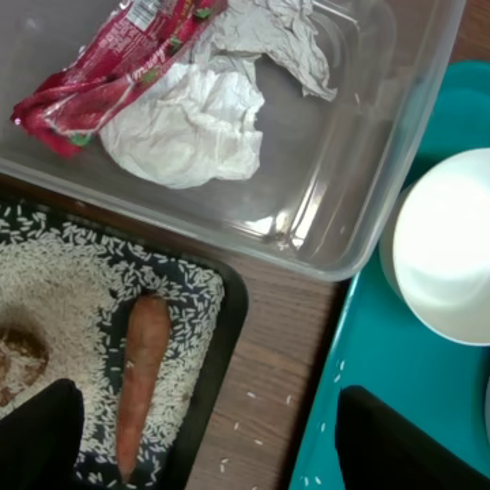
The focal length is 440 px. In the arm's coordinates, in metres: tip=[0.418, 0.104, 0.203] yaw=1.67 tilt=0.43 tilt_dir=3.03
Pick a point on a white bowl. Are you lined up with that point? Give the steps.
White bowl: pixel (483, 238)
Where the gripper would land: (180, 285)
Error right in the image ≈ 0.213 m
Error up in the image ≈ 0.034 m
Image right, in the arm's axes = (cos(yaw), sin(yaw)) = (cos(1.67), sin(1.67)) = (-0.099, 0.995)
Image up, in the arm's axes = (-sin(yaw), cos(yaw)) = (-0.995, -0.099)
Move = error right × image right + error up × image up = 0.213 × (-0.099, 0.995) + 0.034 × (-0.995, -0.099) = (-0.055, 0.209) m
Target = tip + move = (0.418, 0.104) + (-0.055, 0.209) = (0.363, 0.313) m
Distance to move = √((-0.055)² + 0.209²) = 0.216 m
Lined up (within 0.02 m)? 0.216 ≥ 0.02, so no
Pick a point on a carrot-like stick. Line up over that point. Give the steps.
Carrot-like stick: pixel (150, 317)
Where the gripper would land: (180, 285)
Error right in the image ≈ -0.019 m
Error up in the image ≈ -0.016 m
Image right, in the arm's axes = (cos(yaw), sin(yaw)) = (cos(1.67), sin(1.67)) = (-0.099, 0.995)
Image up, in the arm's axes = (-sin(yaw), cos(yaw)) = (-0.995, -0.099)
Move = error right × image right + error up × image up = -0.019 × (-0.099, 0.995) + (-0.016) × (-0.995, -0.099) = (0.018, -0.017) m
Target = tip + move = (0.418, 0.104) + (0.018, -0.017) = (0.436, 0.087) m
Distance to move = √(0.018² + (-0.017)²) = 0.025 m
Lined up before moving (within 0.02 m)? 0.025 ≥ 0.02, so no
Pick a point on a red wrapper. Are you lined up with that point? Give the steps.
Red wrapper: pixel (150, 29)
Where the gripper would land: (180, 285)
Error right in the image ≈ -0.020 m
Error up in the image ≈ 0.158 m
Image right, in the arm's axes = (cos(yaw), sin(yaw)) = (cos(1.67), sin(1.67)) = (-0.099, 0.995)
Image up, in the arm's axes = (-sin(yaw), cos(yaw)) = (-0.995, -0.099)
Move = error right × image right + error up × image up = -0.020 × (-0.099, 0.995) + 0.158 × (-0.995, -0.099) = (-0.155, -0.036) m
Target = tip + move = (0.418, 0.104) + (-0.155, -0.036) = (0.263, 0.068) m
Distance to move = √((-0.155)² + (-0.036)²) = 0.159 m
Lined up (within 0.02 m)? 0.159 ≥ 0.02, so no
